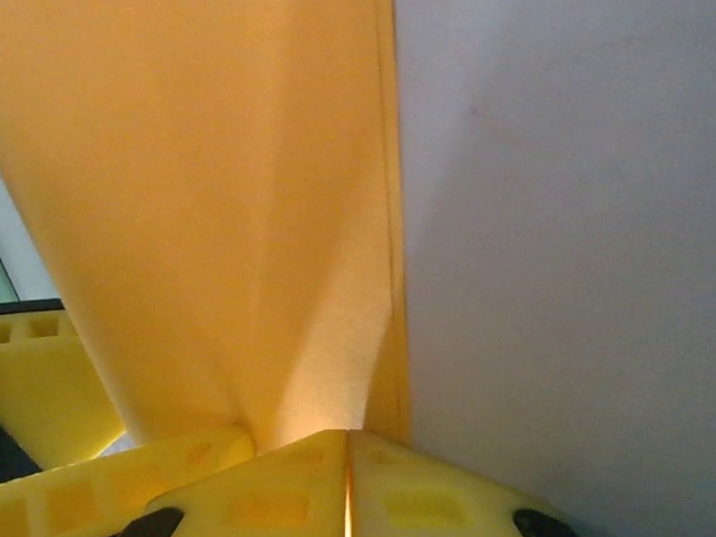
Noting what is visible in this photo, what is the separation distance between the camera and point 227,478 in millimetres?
71

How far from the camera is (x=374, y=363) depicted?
82 millimetres

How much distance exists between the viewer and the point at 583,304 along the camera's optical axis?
5.3 cm

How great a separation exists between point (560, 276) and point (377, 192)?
26 mm

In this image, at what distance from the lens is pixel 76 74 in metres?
0.092

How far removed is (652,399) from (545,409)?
0.045ft

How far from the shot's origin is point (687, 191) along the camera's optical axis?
0.040 metres

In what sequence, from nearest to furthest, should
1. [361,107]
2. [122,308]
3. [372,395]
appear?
[361,107] → [372,395] → [122,308]

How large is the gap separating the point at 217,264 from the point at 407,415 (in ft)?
0.153

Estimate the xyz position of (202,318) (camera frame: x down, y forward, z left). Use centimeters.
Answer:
(1.1, 10.9, 3.4)

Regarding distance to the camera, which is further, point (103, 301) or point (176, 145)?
point (103, 301)

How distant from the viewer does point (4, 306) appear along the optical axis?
14.1 cm

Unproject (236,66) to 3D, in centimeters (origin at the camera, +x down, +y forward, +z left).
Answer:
(-3.0, 7.5, 1.8)

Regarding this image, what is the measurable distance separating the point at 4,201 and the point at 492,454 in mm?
308

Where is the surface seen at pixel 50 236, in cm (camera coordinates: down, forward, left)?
(-0.8, 11.6, 7.2)

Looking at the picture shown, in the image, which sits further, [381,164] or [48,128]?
[48,128]

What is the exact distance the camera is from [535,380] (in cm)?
6.1

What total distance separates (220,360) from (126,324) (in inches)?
1.05

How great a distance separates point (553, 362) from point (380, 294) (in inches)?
1.04

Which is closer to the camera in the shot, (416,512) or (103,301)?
(416,512)

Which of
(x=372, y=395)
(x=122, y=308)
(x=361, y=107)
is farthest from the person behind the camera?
(x=122, y=308)

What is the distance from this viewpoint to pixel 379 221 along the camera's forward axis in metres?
0.070

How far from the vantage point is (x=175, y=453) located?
0.107 meters
